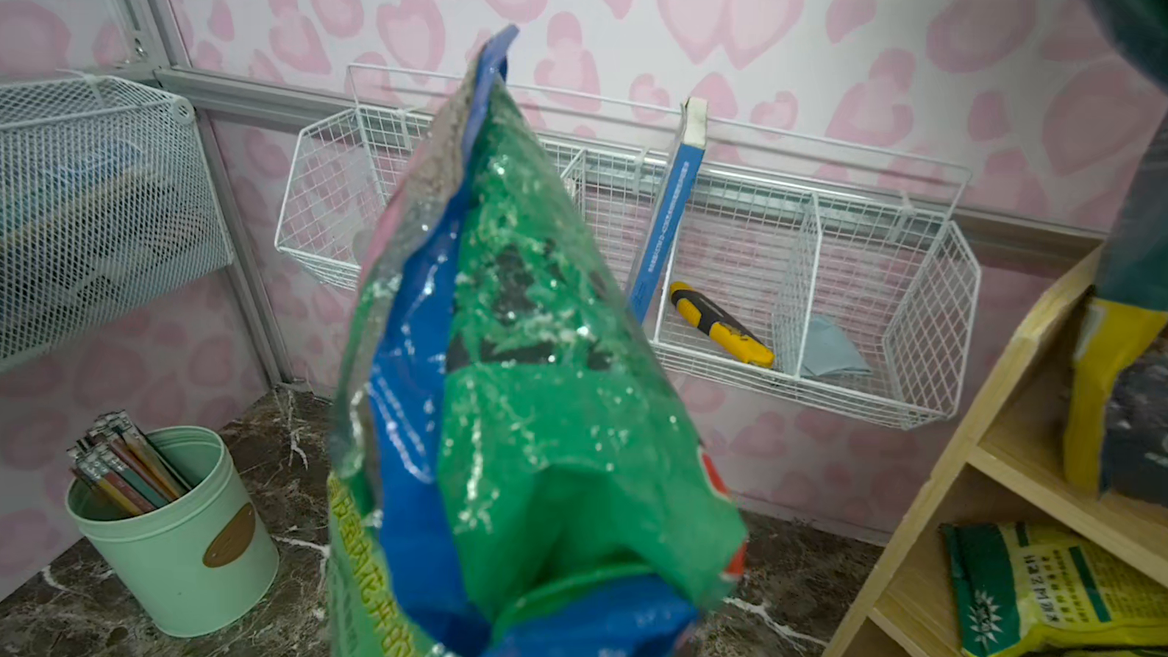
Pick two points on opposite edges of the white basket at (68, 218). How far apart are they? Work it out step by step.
Real size ≈ 21.8 cm
Edges: (48, 81), (73, 336)
Size in pixels = √((73 − 48)² + (336 − 81)²) = 256 px
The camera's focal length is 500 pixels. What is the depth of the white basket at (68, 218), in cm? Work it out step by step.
Depth = focal length × real size / size in pixels = 500 × 21.8 / 256 = 42.6 cm
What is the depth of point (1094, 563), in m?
0.314
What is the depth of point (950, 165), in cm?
44.0
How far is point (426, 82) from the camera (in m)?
0.513
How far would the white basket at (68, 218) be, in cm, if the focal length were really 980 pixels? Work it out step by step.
Depth = focal length × real size / size in pixels = 980 × 21.8 / 256 = 83.5 cm
